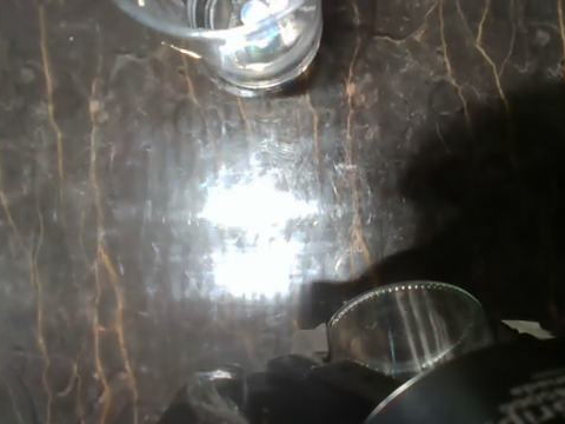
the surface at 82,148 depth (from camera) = 0.32m
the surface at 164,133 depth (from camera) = 0.31m
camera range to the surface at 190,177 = 0.31m
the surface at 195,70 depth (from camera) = 0.31m
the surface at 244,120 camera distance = 0.31m
